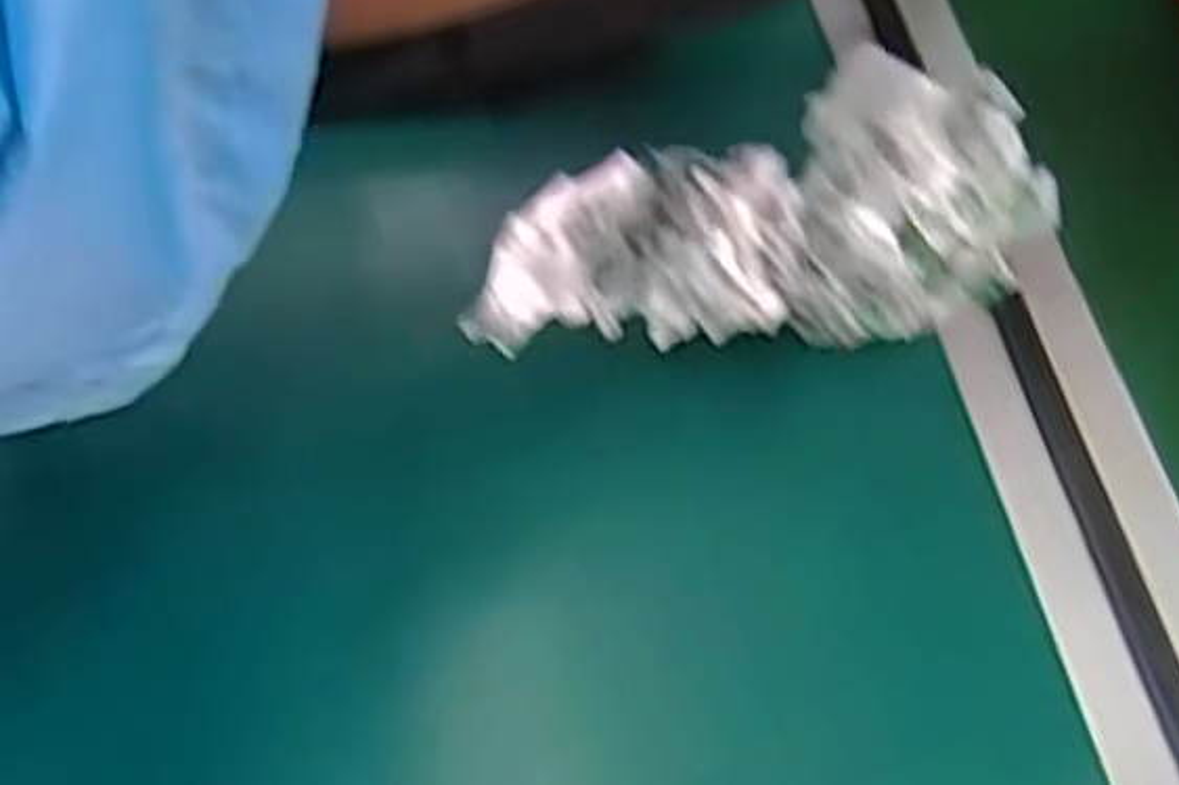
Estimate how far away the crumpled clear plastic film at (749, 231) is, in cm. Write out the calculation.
Endpoints: (469, 338), (1019, 102)
Actual size ≈ 14.6 cm
Apparent size = √((1019 - 469)² + (338 - 102)²) = 598 px
Focal length ≈ 1350 px
Distance = focal length · actual size / apparent size = 1350 · 14.6 / 598 = 33.0 cm
